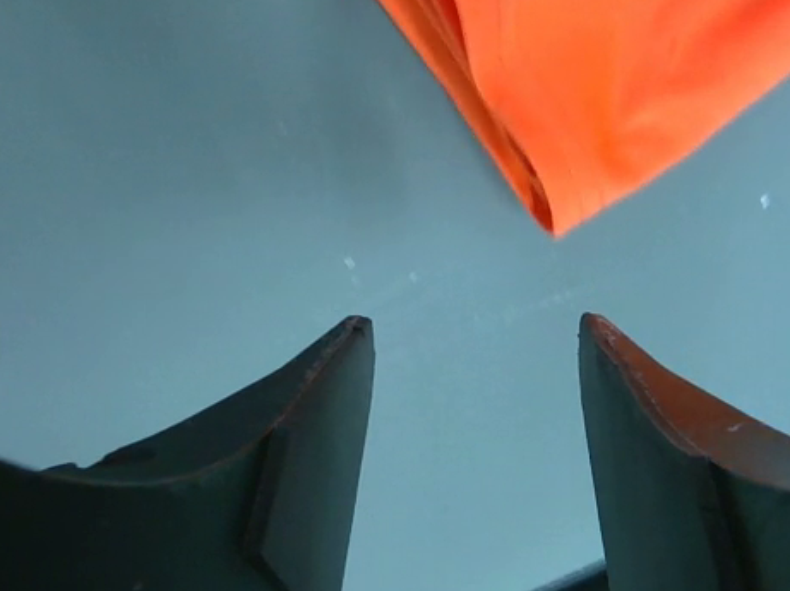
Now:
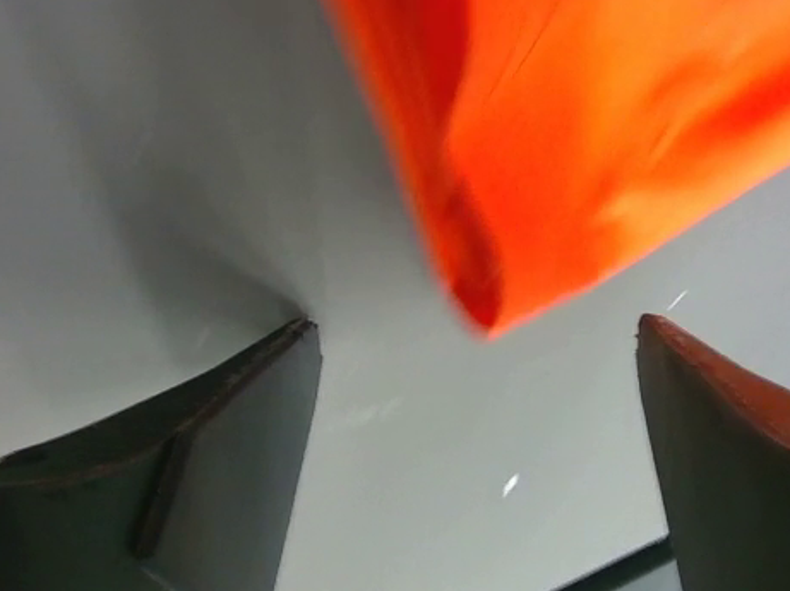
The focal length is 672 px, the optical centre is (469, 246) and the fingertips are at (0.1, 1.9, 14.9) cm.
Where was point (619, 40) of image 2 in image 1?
out of view
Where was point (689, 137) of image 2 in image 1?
[698, 47]
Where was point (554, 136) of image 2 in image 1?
[569, 67]
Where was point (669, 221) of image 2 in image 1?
[697, 121]
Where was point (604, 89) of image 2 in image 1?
[606, 21]
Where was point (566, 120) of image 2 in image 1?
[577, 52]
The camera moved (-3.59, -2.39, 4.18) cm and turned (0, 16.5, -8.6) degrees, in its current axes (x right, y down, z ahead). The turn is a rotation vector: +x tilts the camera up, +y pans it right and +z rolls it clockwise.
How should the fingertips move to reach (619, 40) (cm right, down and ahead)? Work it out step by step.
Same point in image 1: out of view, so can't triangulate
Estimated depth ≈ 13.5 cm
Right of the camera = (x − centre x) × depth / focal length = (619 − 469) × 13.5 / 672 = 3.0 cm
Down from the camera = (y − centre y) × depth / focal length = (40 − 246) × 13.5 / 672 = -4.1 cm
From the fingertips = (right, down, depth) − fingertips = (3.0, -4.1, 13.5) − (0.1, 1.9, 14.9) = (2.9, -6.0, -1.4) cm
If I closed now, would that point be between the fingertips? no
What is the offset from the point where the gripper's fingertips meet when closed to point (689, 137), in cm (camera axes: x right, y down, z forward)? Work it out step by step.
Same point in image 1: (698, 47)
Lens distortion: small
Corrected for the turn = (698, 47) rotated by (0, -16.5, 8.6) degrees = (522, 79)
Shift in x = 522 − 689 = -167 px
Pixels from centre = 522 − 469 = 53 px
Depth = (focal length × move right − pixels from centre × move ahead) / shift = (672 × (-3.59) − 53 × 4.18) / (-167) = (-2412.48 − 221.54) / (-167) = -2634.02 / (-167) = 15.8 cm
Right of the camera = (x − centre x) × depth / focal length = (689 − 469) × 15.8 / 672 = 5.2 cm
Down from the camera = (y − centre y) × depth / focal length = (137 − 246) × 15.8 / 672 = -2.6 cm
From the fingertips = (right, down, depth) − fingertips = (5.2, -2.6, 15.8) − (0.1, 1.9, 14.9) = (5.1, -4.5, 0.9) cm
If I closed now, would that point be between the fingertips? no
